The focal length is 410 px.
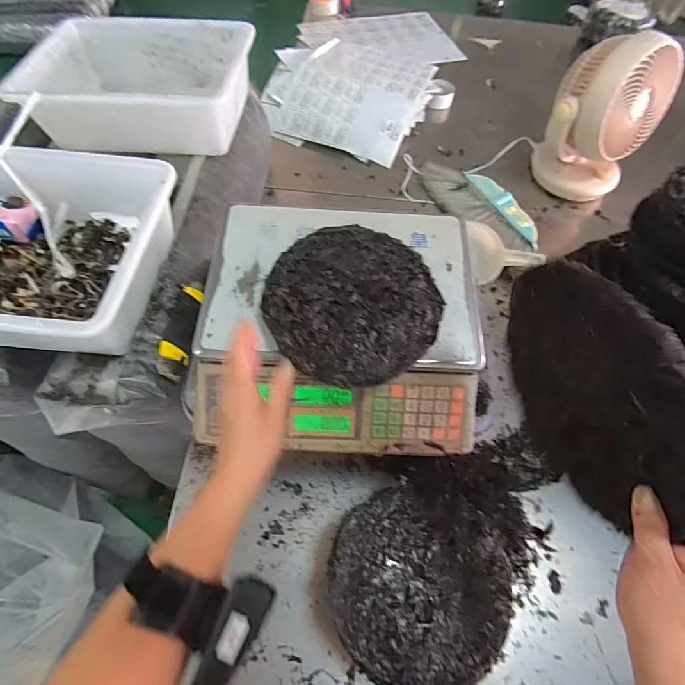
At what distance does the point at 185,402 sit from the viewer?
21.91 inches

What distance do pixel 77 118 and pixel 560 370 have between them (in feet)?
2.785

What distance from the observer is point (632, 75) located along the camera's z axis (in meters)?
0.769

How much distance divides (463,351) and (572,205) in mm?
759

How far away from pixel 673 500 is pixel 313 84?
116.9cm

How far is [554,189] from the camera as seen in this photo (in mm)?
1001

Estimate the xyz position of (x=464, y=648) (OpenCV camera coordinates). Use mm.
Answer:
(127, 319, 431)

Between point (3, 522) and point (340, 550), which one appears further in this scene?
point (3, 522)

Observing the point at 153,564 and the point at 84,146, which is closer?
the point at 153,564

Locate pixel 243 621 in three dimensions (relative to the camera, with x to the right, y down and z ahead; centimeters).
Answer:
(-6.8, 19.3, 28.8)

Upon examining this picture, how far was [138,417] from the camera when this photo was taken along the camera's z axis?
0.544 meters

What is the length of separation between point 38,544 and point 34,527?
0.031m

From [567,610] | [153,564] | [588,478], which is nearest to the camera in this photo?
[153,564]

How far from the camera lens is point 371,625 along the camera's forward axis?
0.447 m

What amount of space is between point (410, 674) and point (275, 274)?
44.7 cm

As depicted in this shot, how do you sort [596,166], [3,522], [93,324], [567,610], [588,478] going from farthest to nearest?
1. [596,166]
2. [3,522]
3. [567,610]
4. [93,324]
5. [588,478]

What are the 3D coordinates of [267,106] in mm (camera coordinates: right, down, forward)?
(-196, -621, 1092)

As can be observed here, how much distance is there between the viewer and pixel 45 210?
0.616m

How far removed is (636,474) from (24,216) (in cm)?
78.0

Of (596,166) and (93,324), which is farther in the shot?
(596,166)

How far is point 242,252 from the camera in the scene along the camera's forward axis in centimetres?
52.5

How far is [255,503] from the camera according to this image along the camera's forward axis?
0.626 meters

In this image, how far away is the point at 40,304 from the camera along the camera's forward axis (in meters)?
0.550
